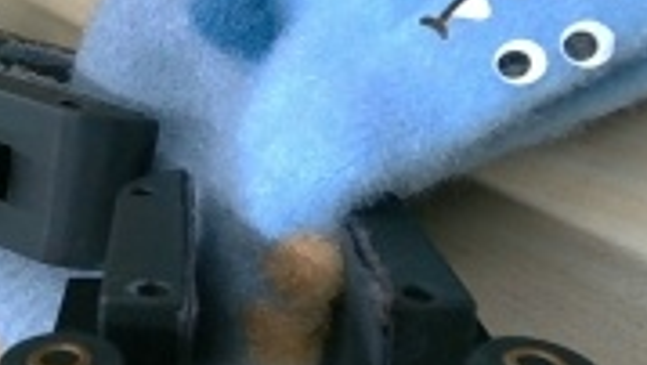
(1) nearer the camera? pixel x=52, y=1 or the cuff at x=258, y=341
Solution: the cuff at x=258, y=341
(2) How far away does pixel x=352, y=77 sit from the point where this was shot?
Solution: around 8.9 cm
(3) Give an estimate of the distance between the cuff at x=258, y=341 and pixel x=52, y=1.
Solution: around 13.6 cm
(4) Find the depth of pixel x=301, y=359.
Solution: around 8.8 cm
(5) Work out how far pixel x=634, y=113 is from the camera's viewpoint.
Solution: around 11.8 cm
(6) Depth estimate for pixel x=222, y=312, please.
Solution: around 8.6 cm
